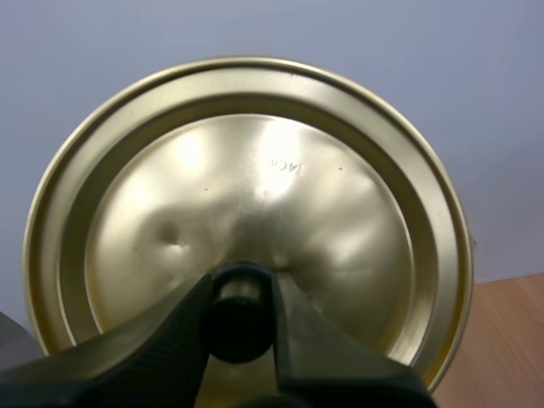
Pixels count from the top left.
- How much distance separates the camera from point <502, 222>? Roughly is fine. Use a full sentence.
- The depth of point <502, 222> is 48 cm.
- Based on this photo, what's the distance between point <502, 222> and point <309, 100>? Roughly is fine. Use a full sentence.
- Going straight from point <502, 222> to point <309, 100> covers 47 cm.
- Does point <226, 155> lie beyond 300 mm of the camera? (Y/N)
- N
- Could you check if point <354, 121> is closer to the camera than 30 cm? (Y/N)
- Y
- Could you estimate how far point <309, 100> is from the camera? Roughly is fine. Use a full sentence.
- Point <309, 100> has a depth from the camera of 14 cm.
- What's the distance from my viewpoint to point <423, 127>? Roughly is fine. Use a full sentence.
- Point <423, 127> lies at roughly 35 cm from the camera.
